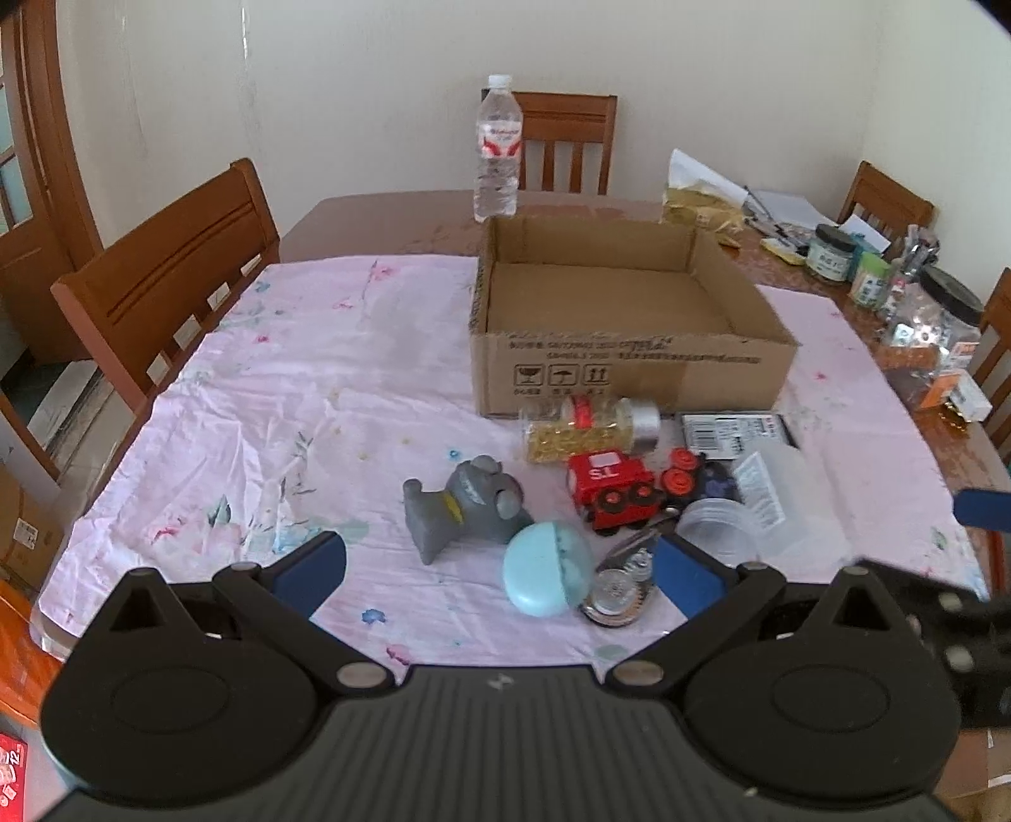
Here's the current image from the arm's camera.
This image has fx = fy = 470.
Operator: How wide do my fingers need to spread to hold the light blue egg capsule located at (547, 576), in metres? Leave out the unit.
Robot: 0.052
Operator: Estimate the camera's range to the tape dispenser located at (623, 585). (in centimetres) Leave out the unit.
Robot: 25.2
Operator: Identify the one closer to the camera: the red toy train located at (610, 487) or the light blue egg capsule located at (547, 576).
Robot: light blue egg capsule
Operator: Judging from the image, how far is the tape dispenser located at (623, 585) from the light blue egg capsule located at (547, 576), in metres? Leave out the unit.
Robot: 0.048
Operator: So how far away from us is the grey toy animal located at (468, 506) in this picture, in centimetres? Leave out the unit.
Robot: 26.4
